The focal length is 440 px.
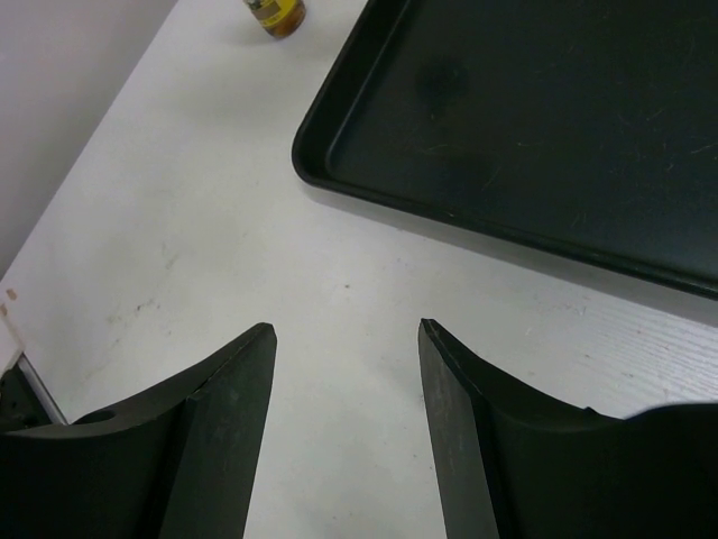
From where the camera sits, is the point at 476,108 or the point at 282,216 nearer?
the point at 476,108

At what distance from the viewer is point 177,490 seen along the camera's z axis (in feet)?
0.238

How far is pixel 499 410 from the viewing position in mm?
73

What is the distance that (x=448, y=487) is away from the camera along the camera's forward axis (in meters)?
0.104

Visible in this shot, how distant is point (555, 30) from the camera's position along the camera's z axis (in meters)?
0.274

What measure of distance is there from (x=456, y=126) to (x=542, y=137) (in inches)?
2.22

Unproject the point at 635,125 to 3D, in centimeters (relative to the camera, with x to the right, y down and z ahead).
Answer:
(14.4, -7.8, 23.0)

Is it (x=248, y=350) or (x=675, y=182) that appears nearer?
(x=248, y=350)

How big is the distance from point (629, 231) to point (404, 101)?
17.5cm

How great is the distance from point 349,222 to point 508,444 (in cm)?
25.0

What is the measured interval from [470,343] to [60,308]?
1.388 ft

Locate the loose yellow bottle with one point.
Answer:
[275,15]

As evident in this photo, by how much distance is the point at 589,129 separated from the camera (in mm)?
241

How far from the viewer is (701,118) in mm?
216

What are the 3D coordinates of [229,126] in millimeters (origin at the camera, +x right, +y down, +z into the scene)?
(-123, -137, 410)

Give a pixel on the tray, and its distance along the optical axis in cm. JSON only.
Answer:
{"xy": [527, 125], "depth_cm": 26.0}

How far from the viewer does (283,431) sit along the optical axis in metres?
0.271

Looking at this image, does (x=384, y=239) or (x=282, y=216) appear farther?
(x=282, y=216)

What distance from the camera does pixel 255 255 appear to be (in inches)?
13.20
